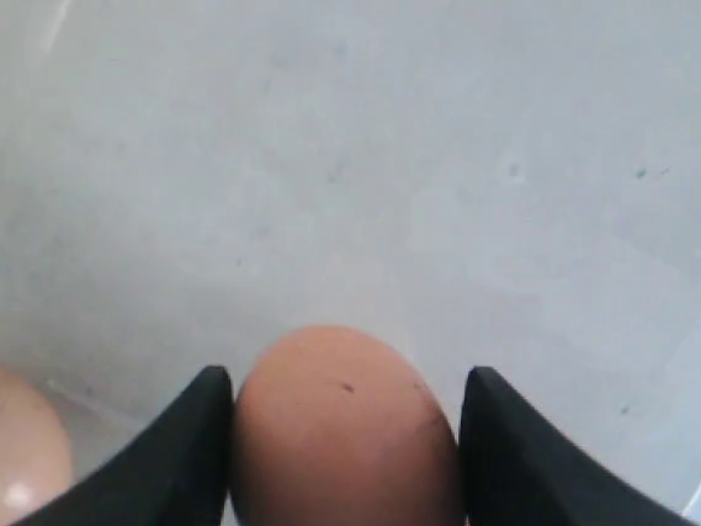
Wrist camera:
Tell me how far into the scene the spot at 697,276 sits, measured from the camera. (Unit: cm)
17.9
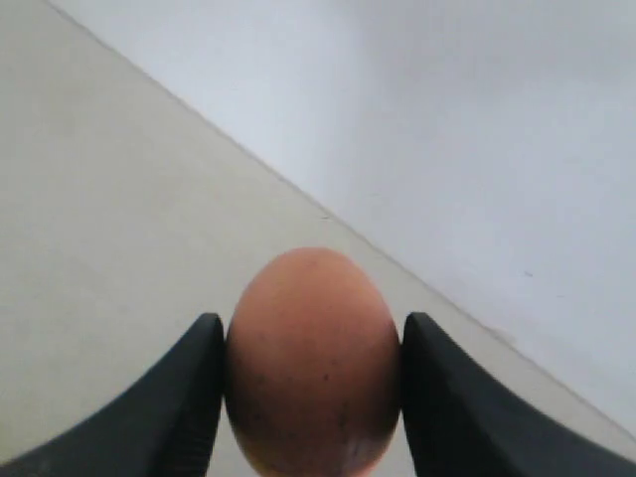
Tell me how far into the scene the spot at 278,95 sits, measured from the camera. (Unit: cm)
38.8
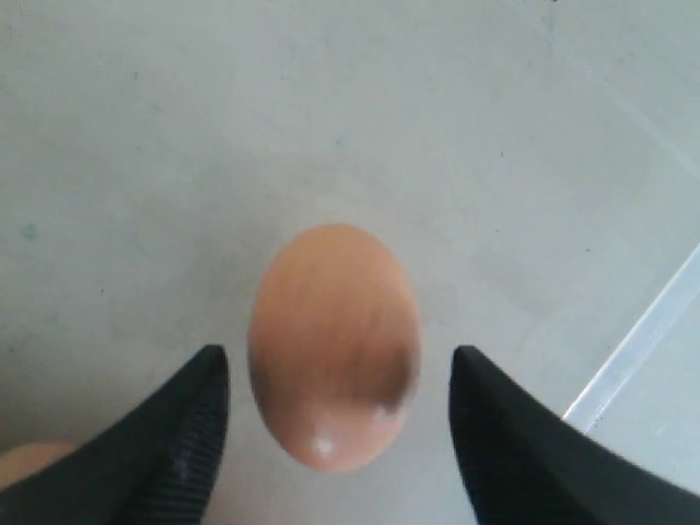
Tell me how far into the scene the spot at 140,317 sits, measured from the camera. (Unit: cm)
15.4
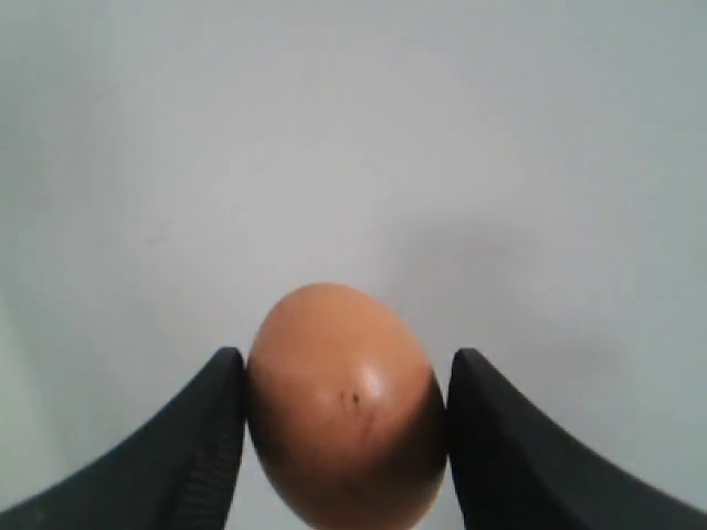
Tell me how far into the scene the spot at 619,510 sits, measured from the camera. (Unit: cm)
6.6
